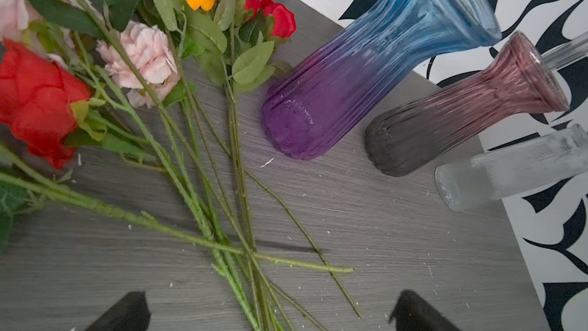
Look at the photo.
lateral offset of the vase at (431, 16) from the gripper fingers in cm? Tell me briefly.
=> Close to 13.0 centimeters right.
Estimate how far from the lens the red rose at (28, 89) is. [cm] Tell me briefly.
=> Estimated at 17.1 centimeters.
What would it take, sideways and vertically, for the arm to point at the red rose at (28, 89) in cm? Answer in a sentence.
=> Move 15.6 centimeters left and 4.9 centimeters up.
Identify whether the pale pink bloom at (145, 40) is left or right of the gripper in the image. Answer in a sentence.
=> I'm going with left.
What's the approach distance from the fingertips to the pale pink bloom at (145, 40) in cm? Tell me briefly.
=> 18.3 centimeters.
